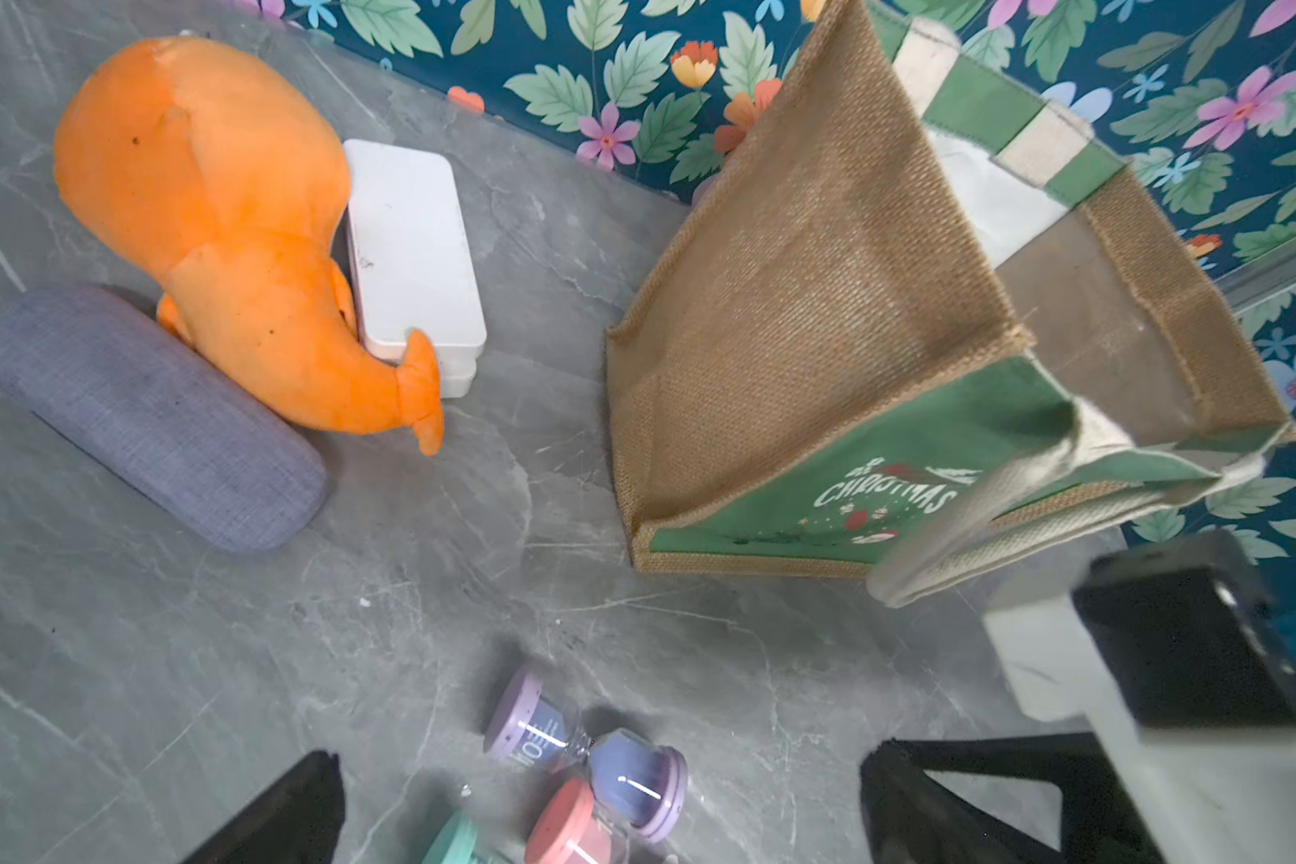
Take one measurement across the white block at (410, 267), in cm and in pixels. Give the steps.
Physical size ~ 6.7 cm
Edge pixels: (352, 275), (470, 259)
Apparent size = sqrt((470 - 352)**2 + (275 - 259)**2) = 119 px
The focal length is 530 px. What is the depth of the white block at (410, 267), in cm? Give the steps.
Distance = focal length * physical size / apparent size = 530 * 6.7 / 119 = 29.8 cm
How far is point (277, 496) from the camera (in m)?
0.25
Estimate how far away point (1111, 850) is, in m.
0.13
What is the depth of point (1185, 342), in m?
0.29
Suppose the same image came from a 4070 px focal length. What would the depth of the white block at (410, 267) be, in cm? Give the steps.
Distance = focal length * physical size / apparent size = 4070 * 6.7 / 119 = 229.2 cm
